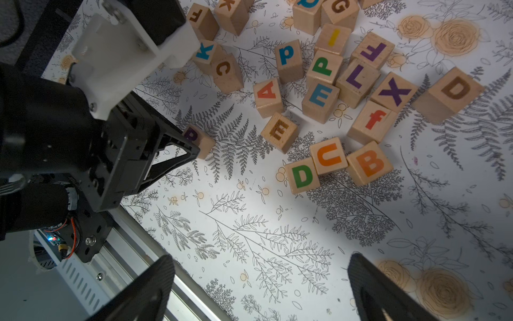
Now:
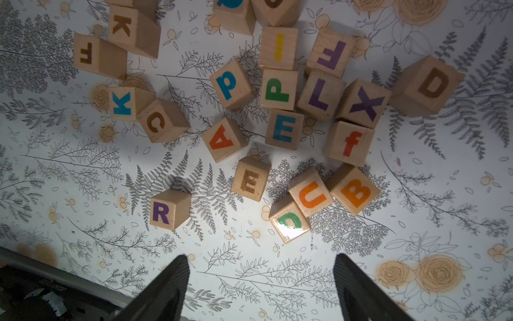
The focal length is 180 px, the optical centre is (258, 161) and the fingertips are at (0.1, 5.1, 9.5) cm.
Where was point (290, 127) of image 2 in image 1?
[326, 95]
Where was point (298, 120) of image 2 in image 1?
[334, 91]
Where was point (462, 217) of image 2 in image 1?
[476, 235]
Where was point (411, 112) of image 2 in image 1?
[434, 115]
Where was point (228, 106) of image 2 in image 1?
[281, 70]
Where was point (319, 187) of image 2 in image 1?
[337, 149]
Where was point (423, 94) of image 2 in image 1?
[445, 94]
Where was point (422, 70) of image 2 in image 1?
[446, 76]
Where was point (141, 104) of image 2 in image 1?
[217, 56]
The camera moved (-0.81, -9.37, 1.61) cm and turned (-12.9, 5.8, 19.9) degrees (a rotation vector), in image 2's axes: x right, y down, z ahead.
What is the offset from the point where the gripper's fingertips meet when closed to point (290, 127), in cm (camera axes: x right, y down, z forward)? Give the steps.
In image 1: (326, 95)
Lens distortion: small
With the camera's turn undone = (326, 95) rotated by (12.9, -5.8, -19.9) degrees = (277, 28)
Parallax in y = 28 - 127 = -99 px
Pixels from centre = 28 - 161 = -133 px
Depth = (focal length · move down - pixels from centre · move ahead) / parallax = (180 · (-9.37) - (-133) · 1.61) / (-99) = (-1686.6 - (-214.13)) / (-99) = -1472.47 / (-99) = 14.9 cm
Right of the camera ≈ 2.6 cm
Down from the camera ≈ -2.6 cm
Offset = (right, down, depth) - fingertips = (2.6, -2.6, 14.9) - (0.1, 5.1, 9.5) = (2.5, -7.7, 5.4) cm
Between the fingers? no
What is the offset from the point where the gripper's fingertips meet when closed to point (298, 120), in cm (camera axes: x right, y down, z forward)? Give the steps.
In image 1: (334, 91)
Lens distortion: small
With the camera's turn undone = (334, 91) rotated by (12.9, -5.8, -19.9) degrees = (284, 21)
Parallax in y = 21 - 120 = -99 px
Pixels from centre = 21 - 161 = -140 px
Depth = (focal length · move down - pixels from centre · move ahead) / parallax = (180 · (-9.37) - (-140) · 1.61) / (-99) = (-1686.6 - (-225.4)) / (-99) = -1461.2 / (-99) = 14.8 cm
Right of the camera ≈ 3.2 cm
Down from the camera ≈ -3.2 cm
Offset = (right, down, depth) - fingertips = (3.2, -3.2, 14.8) - (0.1, 5.1, 9.5) = (3.1, -8.3, 5.3) cm
Between the fingers? no
